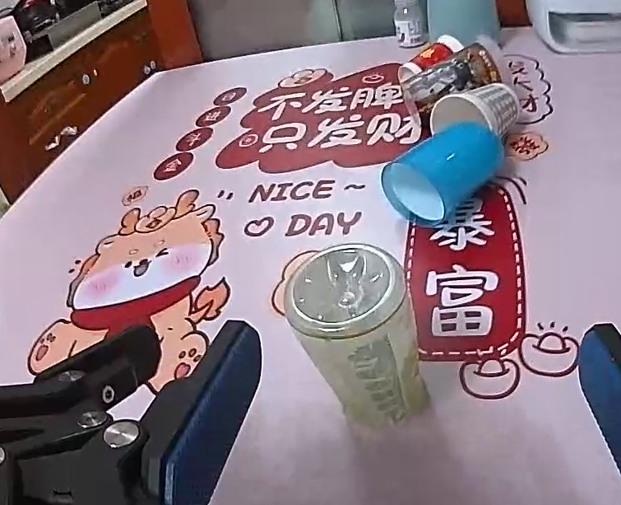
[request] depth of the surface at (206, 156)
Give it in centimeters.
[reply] It's about 64.6 cm away.
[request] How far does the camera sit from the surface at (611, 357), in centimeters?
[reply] Somewhere near 9.3 cm.
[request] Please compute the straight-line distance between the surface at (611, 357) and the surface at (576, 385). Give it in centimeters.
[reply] Close to 22.6 cm.
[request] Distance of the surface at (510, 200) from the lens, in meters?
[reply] About 0.435 m from the camera.
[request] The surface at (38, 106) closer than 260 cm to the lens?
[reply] Yes
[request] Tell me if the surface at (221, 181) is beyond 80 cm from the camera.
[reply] No
